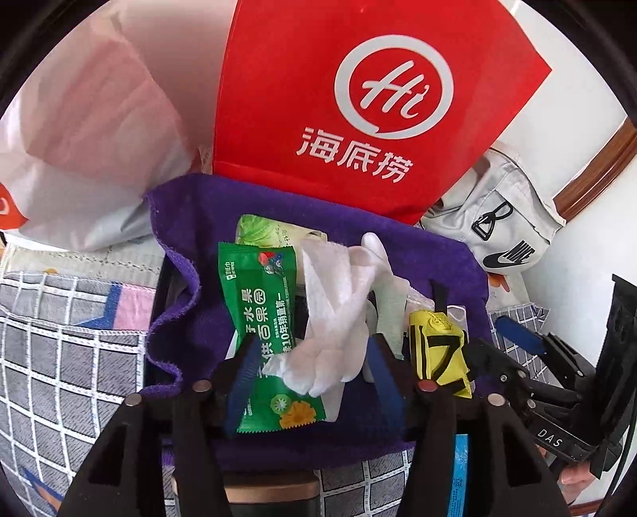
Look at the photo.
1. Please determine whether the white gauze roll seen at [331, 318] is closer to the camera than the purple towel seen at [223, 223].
Yes
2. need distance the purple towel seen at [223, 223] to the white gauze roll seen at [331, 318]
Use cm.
11.9
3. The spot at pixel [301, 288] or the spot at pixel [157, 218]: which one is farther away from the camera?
spot at pixel [301, 288]
